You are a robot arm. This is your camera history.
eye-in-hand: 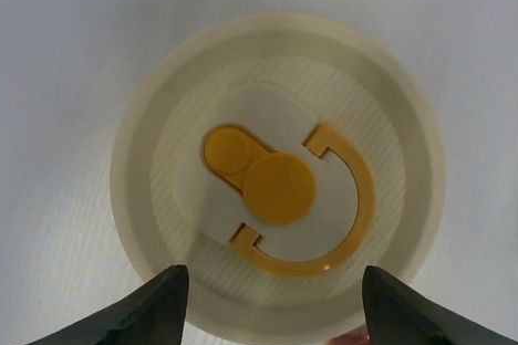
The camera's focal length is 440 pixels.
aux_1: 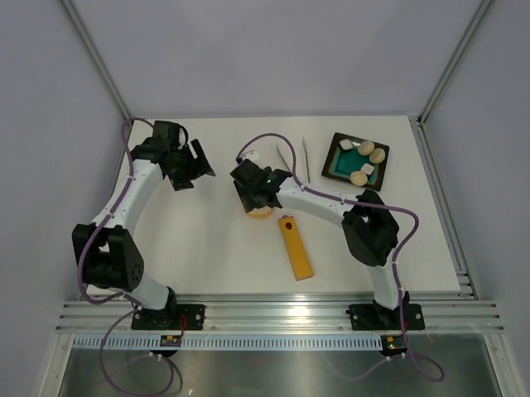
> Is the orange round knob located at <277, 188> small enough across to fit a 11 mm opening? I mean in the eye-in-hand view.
no
